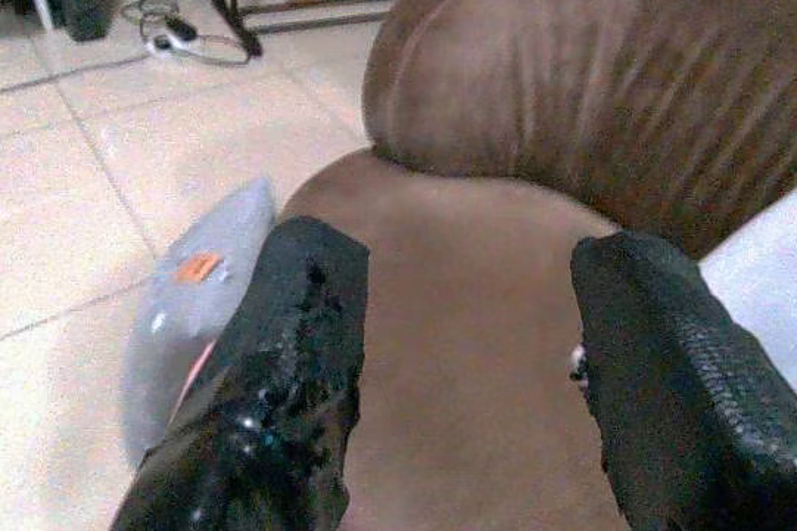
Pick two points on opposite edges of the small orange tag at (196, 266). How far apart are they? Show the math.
True size ≈ 4.7 cm
Edge pixels: (181, 282), (211, 252)
Apparent size = sqrt((211 - 181)^2 + (282 - 252)^2) = 42 px
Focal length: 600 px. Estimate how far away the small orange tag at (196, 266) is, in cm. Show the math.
Distance from the camera = focal length * true size / apparent size = 600 * 4.7 / 42 = 67.1 cm
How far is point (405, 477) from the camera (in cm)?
50.6
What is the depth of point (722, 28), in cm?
71.2
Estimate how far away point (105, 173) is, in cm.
127.6
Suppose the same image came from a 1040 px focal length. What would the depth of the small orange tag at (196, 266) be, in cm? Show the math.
Distance from the camera = focal length * true size / apparent size = 1040 * 4.7 / 42 = 116.4 cm
